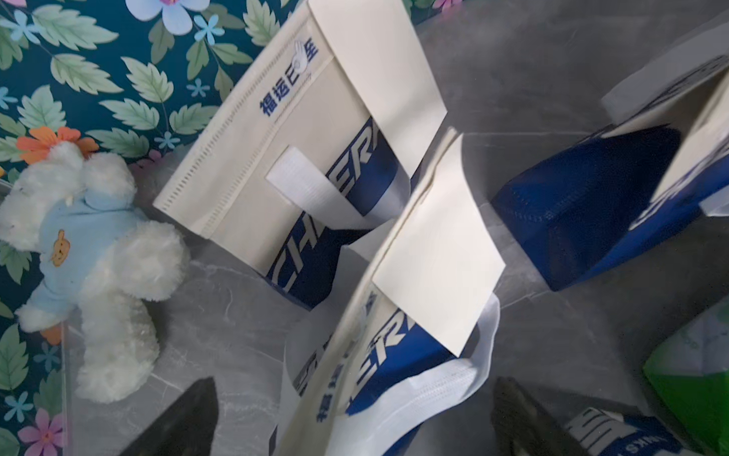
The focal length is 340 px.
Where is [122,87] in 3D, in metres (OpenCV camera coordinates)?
(-0.315, -0.171, 0.422)

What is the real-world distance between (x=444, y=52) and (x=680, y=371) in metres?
0.452

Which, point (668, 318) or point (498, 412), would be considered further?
point (668, 318)

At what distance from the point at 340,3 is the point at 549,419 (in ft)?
0.710

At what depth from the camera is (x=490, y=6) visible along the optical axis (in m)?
0.531

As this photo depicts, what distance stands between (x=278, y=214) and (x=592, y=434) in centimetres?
26.9

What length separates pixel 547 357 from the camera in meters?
0.346

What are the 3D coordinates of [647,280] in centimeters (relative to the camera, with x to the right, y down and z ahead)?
(29.0, 4.9, 35.3)

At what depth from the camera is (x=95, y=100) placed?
420mm

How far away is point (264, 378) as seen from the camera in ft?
1.272

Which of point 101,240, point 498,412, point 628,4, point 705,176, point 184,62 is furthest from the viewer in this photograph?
point 628,4

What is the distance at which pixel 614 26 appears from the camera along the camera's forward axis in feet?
1.540

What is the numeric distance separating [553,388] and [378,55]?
328 mm

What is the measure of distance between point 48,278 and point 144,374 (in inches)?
5.88

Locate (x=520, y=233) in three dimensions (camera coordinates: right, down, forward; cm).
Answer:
(16.9, 0.5, 36.8)

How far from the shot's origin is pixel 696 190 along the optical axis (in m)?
0.221

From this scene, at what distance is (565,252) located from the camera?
0.309 meters

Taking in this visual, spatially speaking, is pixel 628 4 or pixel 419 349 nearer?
pixel 419 349

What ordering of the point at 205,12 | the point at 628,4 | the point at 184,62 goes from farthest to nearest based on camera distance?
the point at 628,4 > the point at 184,62 > the point at 205,12

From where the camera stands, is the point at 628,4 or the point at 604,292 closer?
the point at 604,292

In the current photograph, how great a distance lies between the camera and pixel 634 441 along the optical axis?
0.234 meters

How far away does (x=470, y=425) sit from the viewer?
0.339 metres

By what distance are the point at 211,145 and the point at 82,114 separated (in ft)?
1.303
